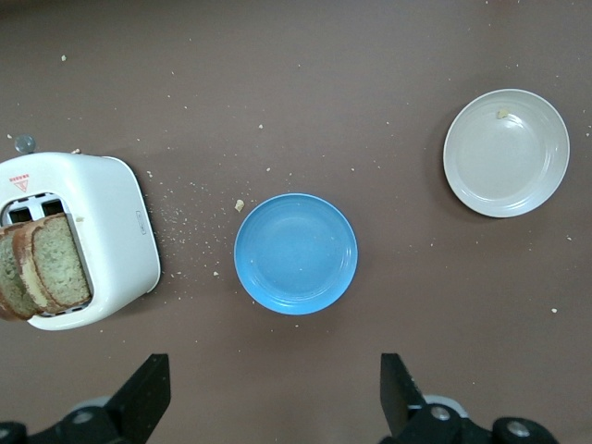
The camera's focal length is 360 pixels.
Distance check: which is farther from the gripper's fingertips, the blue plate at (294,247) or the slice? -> The blue plate.
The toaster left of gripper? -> Yep.
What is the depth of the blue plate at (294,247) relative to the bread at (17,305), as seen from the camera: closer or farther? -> Farther.
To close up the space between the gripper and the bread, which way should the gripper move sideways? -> Left.
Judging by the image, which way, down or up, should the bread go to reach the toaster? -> Up.
